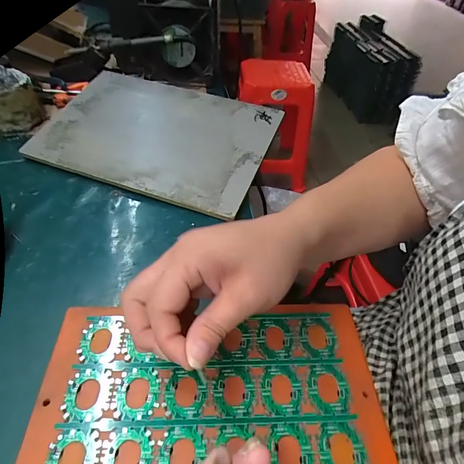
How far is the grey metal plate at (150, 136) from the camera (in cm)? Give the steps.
Edges: (20, 151), (283, 113)
Actual size ≈ 35.7 cm
Apparent size = √((283 − 20)² + (151 − 113)²) = 266 px
Focal length ≈ 340 px
Distance = focal length × actual size / apparent size = 340 × 35.7 / 266 = 45.6 cm
